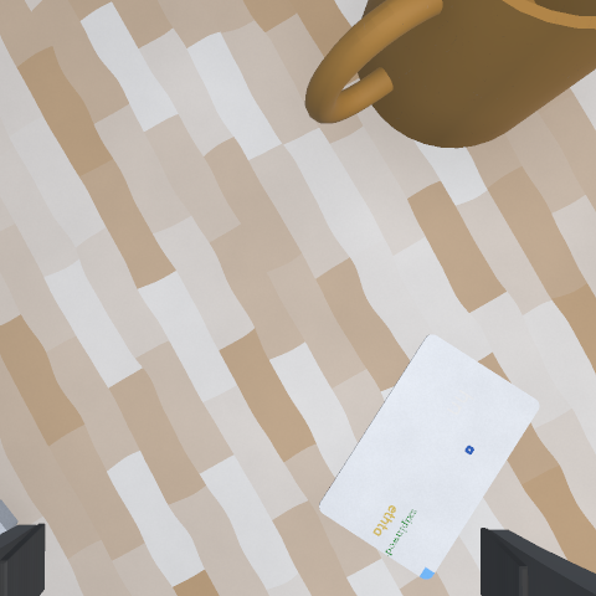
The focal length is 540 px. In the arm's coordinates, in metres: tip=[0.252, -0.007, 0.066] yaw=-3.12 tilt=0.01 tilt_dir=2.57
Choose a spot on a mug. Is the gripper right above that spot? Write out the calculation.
Mug: pixel (471, 61)
Spot straight below the gripper: (259, 445)
Error right in the image ≈ 0.061 m
Error up in the image ≈ 0.128 m
Image right, in the arm's axes = (cos(yaw), sin(yaw)) = (cos(-3.12), sin(-3.12)) = (-1.000, -0.022)
Image up, in the arm's axes = (-sin(yaw), cos(yaw)) = (0.022, -1.000)
Move = error right × image right + error up × image up = 0.061 × (-1.000, -0.022) + 0.128 × (0.022, -1.000) = (-0.058, -0.129) m
Goal = tip + move = (0.252, -0.007) + (-0.058, -0.129) = (0.194, -0.136) m
Distance to move = √((-0.058)² + (-0.129)²) = 0.141 m
Lined up (within 0.02 m)? 0.141 ≥ 0.02, so no
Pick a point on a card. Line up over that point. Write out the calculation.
Card: pixel (428, 456)
Spot straight below the gripper: (259, 445)
Error right in the image ≈ 0.069 m
Error up in the image ≈ -0.003 m
Image right, in the arm's axes = (cos(yaw), sin(yaw)) = (cos(-3.12), sin(-3.12)) = (-1.000, -0.022)
Image up, in the arm's axes = (-sin(yaw), cos(yaw)) = (0.022, -1.000)
Move = error right × image right + error up × image up = 0.069 × (-1.000, -0.022) + (-0.003) × (0.022, -1.000) = (-0.069, 0.001) m
Goal = tip + move = (0.252, -0.007) + (-0.069, 0.001) = (0.183, -0.006) m
Distance to move = √((-0.069)² + 0.001²) = 0.069 m
Lined up already (within 0.02 m)? 0.069 ≥ 0.02, so no
